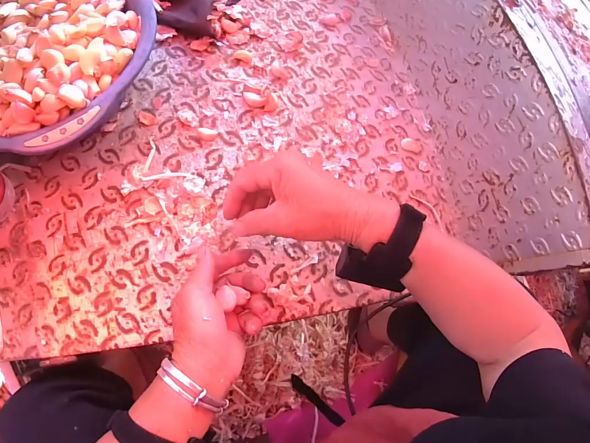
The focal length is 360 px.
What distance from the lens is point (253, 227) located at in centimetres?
30.2

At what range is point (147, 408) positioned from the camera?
22.5 cm

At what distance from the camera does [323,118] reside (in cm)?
46.4

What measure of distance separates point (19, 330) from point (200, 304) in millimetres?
235

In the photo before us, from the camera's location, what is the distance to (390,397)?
1.530ft

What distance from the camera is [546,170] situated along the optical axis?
332 mm

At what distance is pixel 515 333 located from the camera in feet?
0.81

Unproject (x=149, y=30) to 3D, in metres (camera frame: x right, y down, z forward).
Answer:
(-0.139, -0.209, 0.319)

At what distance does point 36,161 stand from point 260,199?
0.28 meters

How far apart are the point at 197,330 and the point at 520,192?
394 mm

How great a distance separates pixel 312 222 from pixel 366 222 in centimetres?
4.3

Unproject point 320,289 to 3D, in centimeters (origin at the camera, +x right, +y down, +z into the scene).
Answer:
(3.1, 7.6, 40.4)

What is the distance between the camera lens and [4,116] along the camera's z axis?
253 mm

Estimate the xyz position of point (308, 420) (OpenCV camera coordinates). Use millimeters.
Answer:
(39, 364, 593)

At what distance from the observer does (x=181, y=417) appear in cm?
22.5

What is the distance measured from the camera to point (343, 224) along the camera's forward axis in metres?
0.28

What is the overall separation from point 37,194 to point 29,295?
0.397 ft
